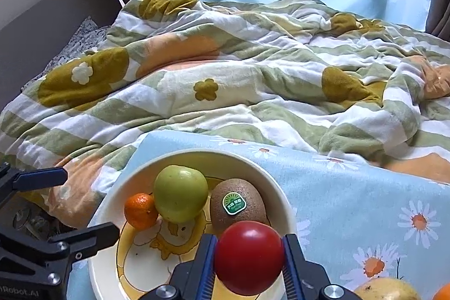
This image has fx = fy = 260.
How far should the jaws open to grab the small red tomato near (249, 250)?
Approximately 29 mm.
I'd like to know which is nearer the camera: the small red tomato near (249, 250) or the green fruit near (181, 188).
Should be the small red tomato.
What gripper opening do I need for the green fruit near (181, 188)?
52 mm wide.
